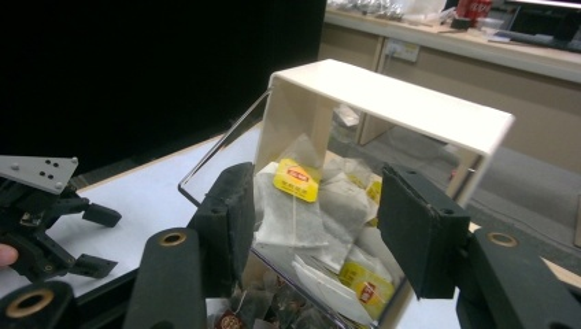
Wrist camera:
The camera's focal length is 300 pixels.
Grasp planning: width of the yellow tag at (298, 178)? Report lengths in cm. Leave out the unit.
2.7
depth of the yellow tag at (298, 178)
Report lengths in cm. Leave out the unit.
18.5
